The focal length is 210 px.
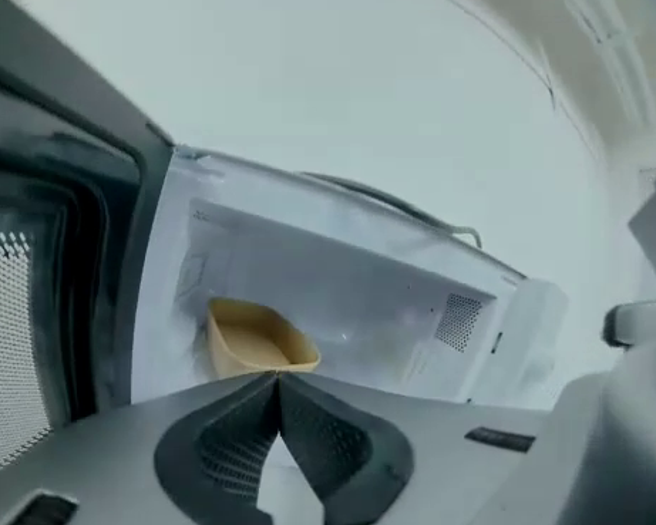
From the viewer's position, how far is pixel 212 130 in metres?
0.372

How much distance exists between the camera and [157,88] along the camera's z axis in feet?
1.055

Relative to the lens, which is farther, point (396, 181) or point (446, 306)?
point (396, 181)

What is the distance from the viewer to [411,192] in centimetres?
50.6

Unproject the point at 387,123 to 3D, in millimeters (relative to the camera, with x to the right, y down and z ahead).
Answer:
(157, -336, 475)

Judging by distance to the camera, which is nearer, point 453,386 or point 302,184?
point 302,184

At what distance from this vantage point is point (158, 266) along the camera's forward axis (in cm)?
11.3

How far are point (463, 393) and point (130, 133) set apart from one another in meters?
0.349

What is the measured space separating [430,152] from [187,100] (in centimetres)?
60.6

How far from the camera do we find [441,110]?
518 mm

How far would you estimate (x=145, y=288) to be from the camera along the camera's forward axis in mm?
109

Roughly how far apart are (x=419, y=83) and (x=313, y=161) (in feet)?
1.354

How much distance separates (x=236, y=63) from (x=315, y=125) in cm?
25.5

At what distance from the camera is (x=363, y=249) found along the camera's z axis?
0.153 m

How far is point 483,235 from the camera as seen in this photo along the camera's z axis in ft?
1.928

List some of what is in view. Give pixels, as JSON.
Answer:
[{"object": "tan food container", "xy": [259, 337]}]

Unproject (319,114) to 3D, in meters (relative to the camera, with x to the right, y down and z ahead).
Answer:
(-0.008, -0.333, 0.430)
